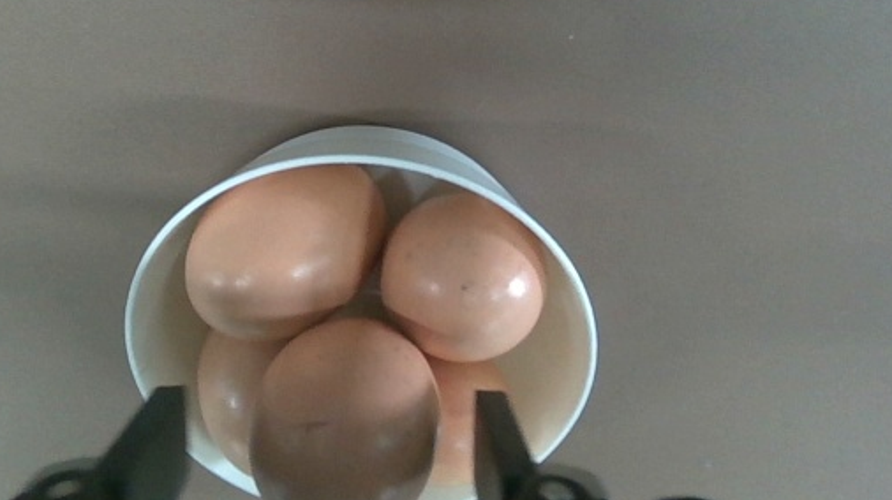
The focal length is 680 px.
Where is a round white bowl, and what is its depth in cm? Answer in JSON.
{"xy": [549, 368], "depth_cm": 18.4}
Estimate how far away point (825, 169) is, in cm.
19.4
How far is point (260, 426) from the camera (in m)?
0.148
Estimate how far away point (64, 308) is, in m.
0.229
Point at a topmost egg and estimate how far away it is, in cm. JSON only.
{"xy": [282, 249], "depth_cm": 15.7}
